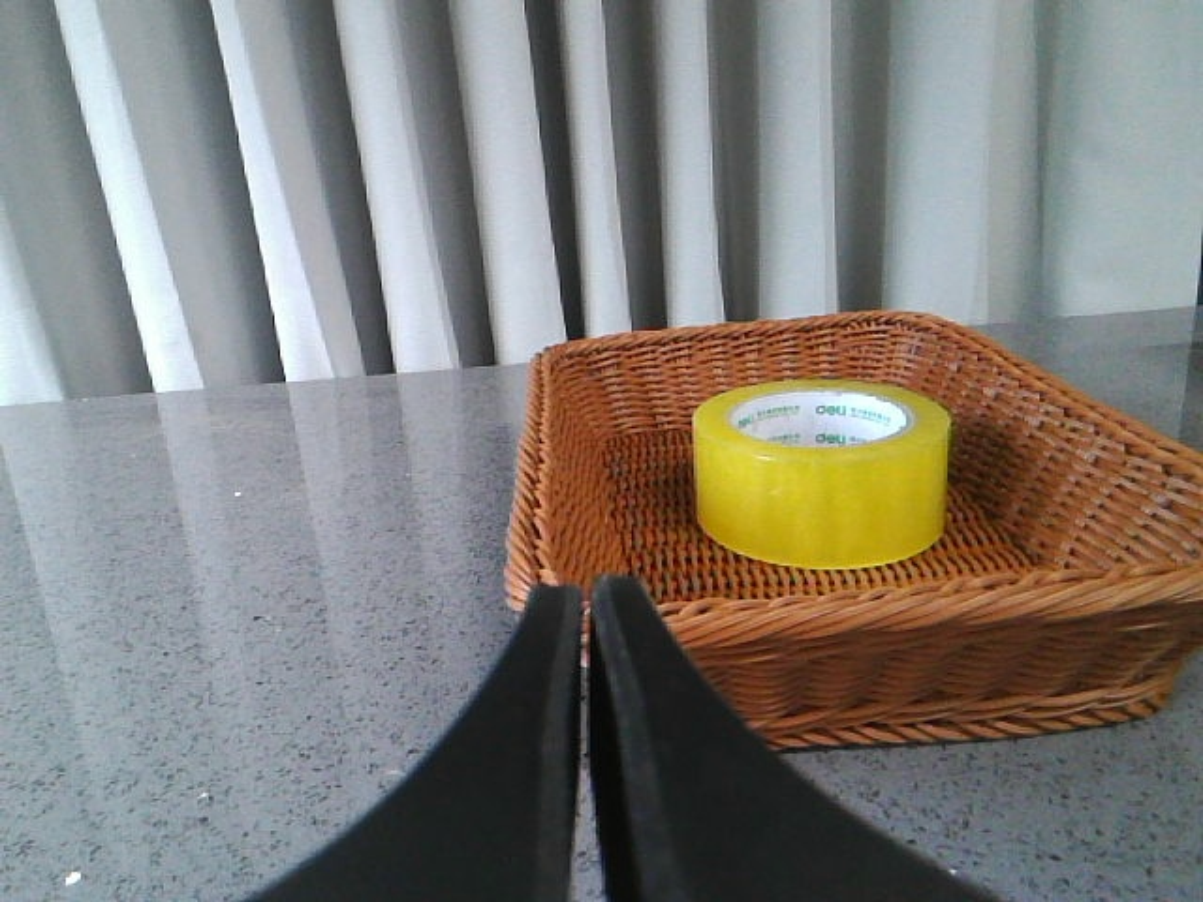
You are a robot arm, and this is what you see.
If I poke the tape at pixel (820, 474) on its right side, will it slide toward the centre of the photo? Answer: yes
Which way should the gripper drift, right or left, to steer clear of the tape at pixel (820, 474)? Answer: left
